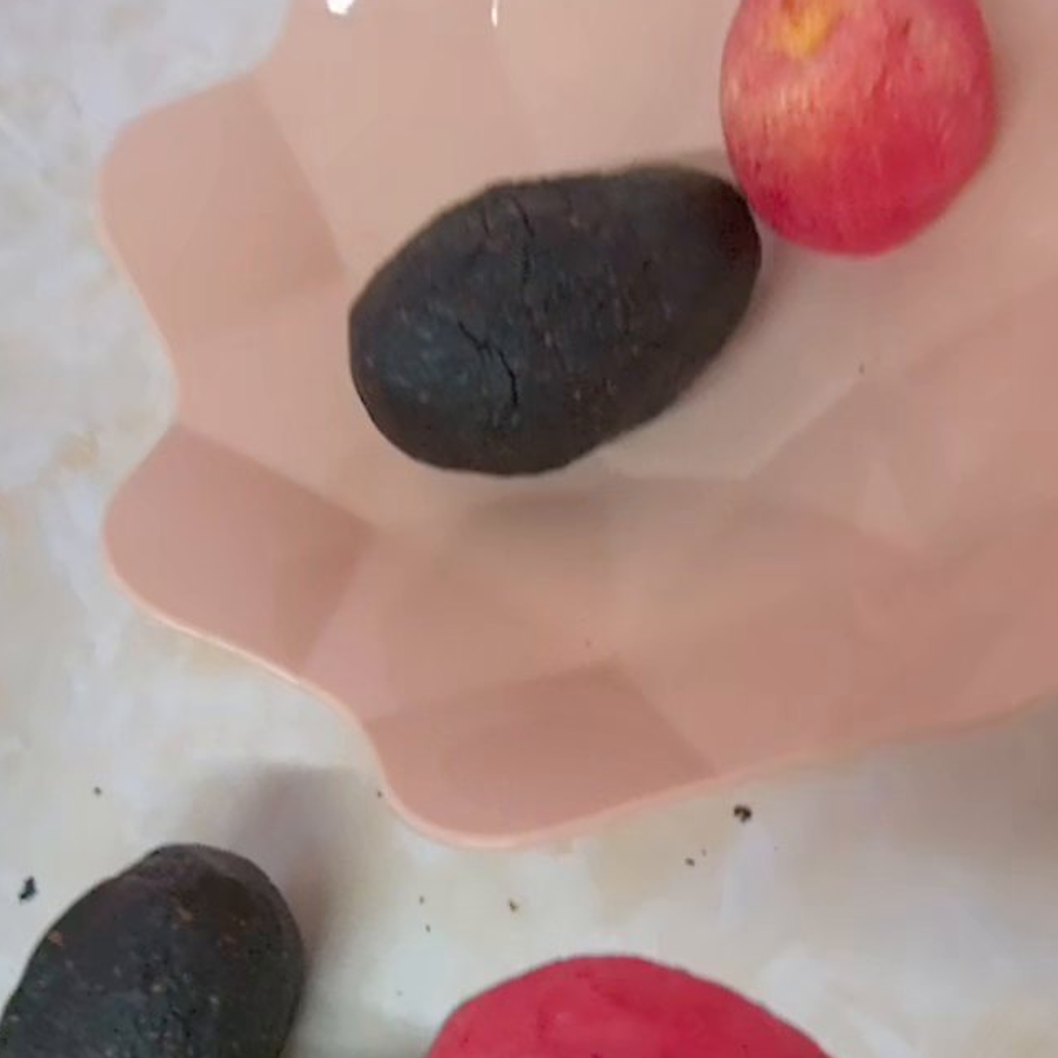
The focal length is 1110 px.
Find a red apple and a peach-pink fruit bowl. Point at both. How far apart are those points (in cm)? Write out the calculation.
Red apple: at (857, 68), depth ≈ 20.3 cm
Peach-pink fruit bowl: at (878, 542), depth ≈ 21.9 cm
Offset across the image ≈ 8.0 cm
Depth offset = 21.9 - 20.3 = 1.6 cm
Total distance = √(offset across the image² + depth offset²) = √(8.0² + 1.6²) = 8.2 cm
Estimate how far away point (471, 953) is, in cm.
24.7
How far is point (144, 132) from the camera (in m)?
0.260
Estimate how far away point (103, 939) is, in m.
0.223
